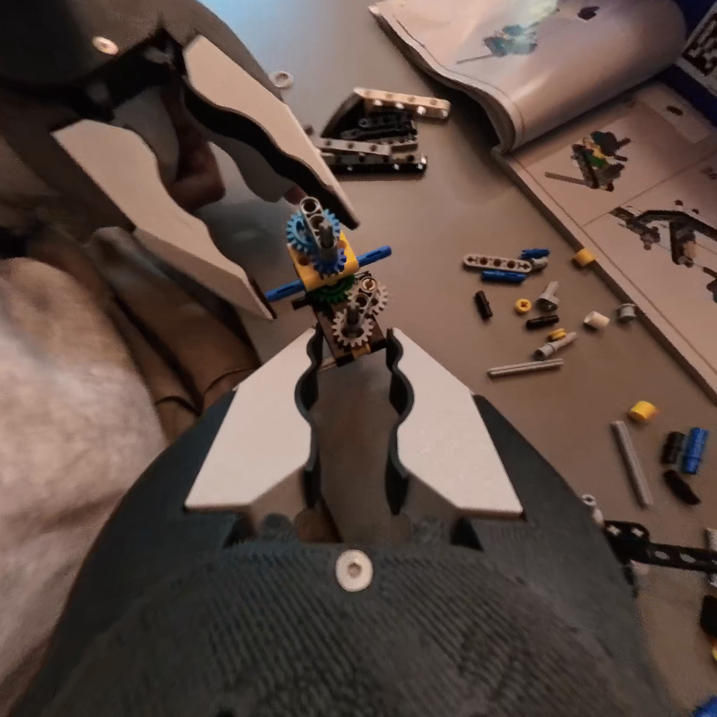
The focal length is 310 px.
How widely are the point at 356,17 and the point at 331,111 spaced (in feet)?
0.33

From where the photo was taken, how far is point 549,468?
7.1cm

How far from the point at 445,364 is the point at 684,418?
0.402 ft

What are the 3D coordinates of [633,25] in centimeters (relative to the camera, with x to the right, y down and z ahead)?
(16.7, -20.3, 18.8)

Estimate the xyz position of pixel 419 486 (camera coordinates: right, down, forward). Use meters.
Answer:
(0.014, 0.028, 0.069)

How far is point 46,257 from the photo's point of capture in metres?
0.21

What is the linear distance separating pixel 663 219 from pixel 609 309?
0.223 ft

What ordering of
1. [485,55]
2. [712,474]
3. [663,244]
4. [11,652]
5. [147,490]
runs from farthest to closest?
1. [485,55]
2. [663,244]
3. [712,474]
4. [11,652]
5. [147,490]

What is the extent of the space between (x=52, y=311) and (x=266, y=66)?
0.24m

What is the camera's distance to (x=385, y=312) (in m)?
0.19

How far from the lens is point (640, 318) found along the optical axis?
0.17 meters

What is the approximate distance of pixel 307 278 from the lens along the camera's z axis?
0.408 feet

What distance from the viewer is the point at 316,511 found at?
0.545ft

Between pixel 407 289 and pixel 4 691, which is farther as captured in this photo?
pixel 407 289

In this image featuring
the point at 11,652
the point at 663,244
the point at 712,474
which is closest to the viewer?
the point at 11,652

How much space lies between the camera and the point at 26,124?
110 millimetres

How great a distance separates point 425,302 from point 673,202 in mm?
162

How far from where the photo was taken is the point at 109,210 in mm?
118

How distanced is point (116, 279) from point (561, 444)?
295 mm

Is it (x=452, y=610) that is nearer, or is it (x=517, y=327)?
(x=452, y=610)

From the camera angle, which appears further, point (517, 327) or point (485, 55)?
point (485, 55)

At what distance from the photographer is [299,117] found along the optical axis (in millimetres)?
230

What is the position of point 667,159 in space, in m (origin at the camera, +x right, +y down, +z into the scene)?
(0.195, -0.126, 0.196)
